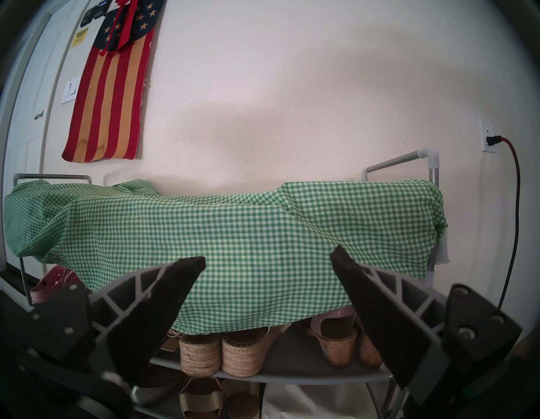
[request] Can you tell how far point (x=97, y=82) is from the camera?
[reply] 63.9 centimeters
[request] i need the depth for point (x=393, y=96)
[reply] 53.8 centimeters
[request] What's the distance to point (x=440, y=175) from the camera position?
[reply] 52.7 centimeters
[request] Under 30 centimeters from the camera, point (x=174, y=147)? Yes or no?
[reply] No
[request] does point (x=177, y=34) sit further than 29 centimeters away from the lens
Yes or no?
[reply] Yes
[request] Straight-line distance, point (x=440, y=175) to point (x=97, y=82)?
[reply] 121.3 centimeters
